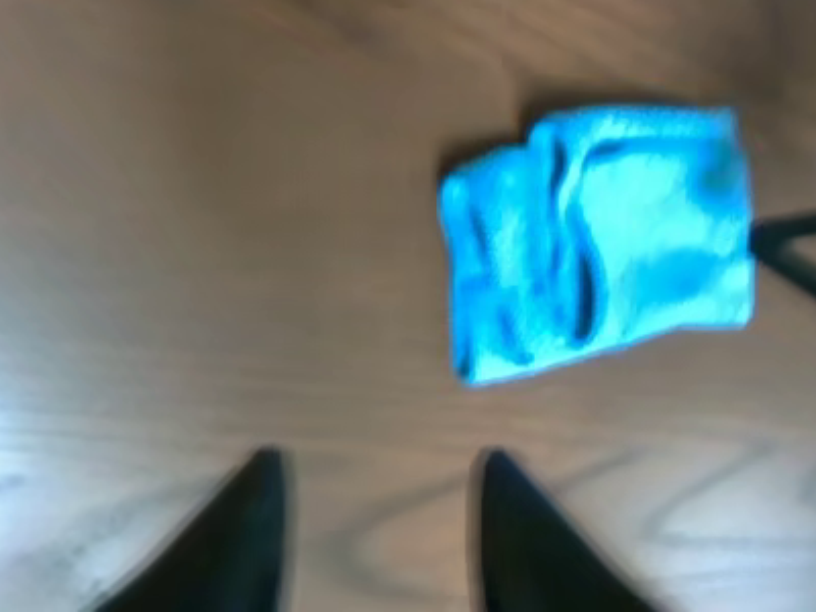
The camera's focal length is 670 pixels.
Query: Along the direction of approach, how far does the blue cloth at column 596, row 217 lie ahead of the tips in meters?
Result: 0.202 meters.
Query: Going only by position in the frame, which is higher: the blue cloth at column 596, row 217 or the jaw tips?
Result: The blue cloth at column 596, row 217.
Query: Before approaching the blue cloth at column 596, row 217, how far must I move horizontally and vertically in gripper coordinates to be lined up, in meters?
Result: 0.099 meters right, then 0.047 meters down.
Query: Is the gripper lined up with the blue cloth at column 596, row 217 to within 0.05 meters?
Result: No.
